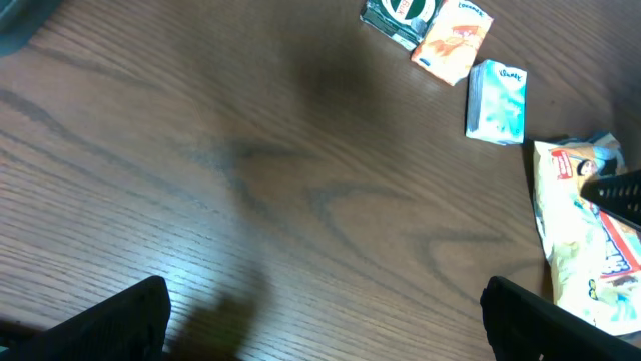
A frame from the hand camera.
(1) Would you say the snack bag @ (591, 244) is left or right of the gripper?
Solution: right
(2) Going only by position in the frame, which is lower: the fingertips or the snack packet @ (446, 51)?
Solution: the fingertips
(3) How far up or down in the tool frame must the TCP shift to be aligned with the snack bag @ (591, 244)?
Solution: down by 133 millimetres
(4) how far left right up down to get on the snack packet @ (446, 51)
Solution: right by 115 millimetres, then up by 48 millimetres
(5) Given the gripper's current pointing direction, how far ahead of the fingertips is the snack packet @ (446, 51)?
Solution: approximately 253 millimetres
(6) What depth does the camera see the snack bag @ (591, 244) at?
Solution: approximately 334 millimetres
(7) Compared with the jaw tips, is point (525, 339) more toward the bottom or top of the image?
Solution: bottom
